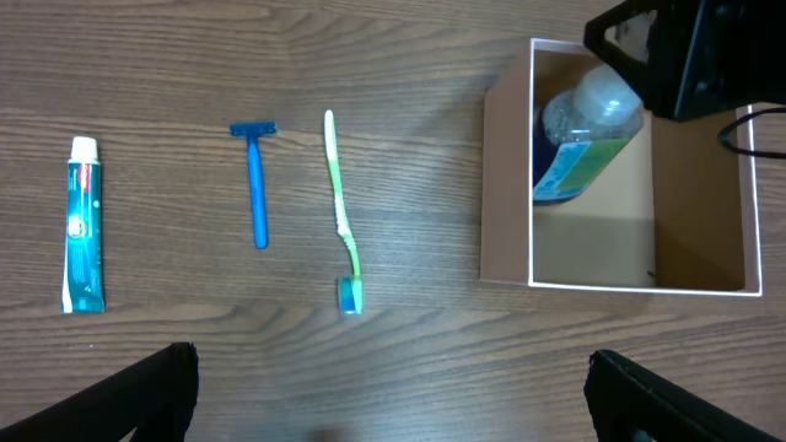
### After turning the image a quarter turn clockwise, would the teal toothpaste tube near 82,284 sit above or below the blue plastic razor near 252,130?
Above

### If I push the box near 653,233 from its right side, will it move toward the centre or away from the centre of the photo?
Toward the centre

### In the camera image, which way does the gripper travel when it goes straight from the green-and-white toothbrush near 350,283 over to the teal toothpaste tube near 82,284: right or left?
Left

